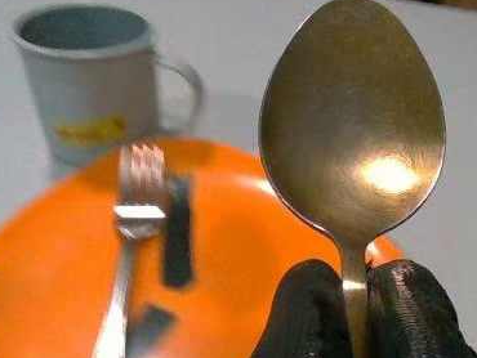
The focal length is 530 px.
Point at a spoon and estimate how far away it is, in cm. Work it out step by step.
Location: (352, 129)
Endpoints: (298, 216), (445, 150)
Span in pixels = sqrt((445 - 298)^2 + (216 - 150)^2) = 161 px
True span ≈ 3.9 cm
Depth = focal length * true span / span in pixels = 530 * 3.9 / 161 = 12.8 cm
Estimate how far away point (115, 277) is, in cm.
26.7
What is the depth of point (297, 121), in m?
0.124
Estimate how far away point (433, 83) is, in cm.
12.7
